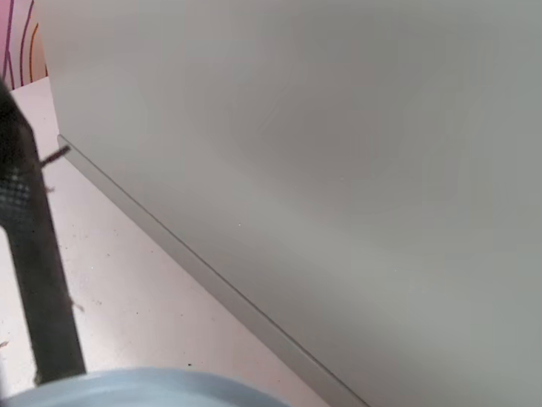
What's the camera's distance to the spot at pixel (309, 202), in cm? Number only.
24.5
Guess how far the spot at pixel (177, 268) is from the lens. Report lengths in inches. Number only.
14.1
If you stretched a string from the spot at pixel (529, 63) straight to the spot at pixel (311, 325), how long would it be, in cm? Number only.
16.2
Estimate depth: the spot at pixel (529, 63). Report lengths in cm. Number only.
16.4
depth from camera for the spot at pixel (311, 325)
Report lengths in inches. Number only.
11.2
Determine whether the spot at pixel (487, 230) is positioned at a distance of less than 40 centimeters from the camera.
yes
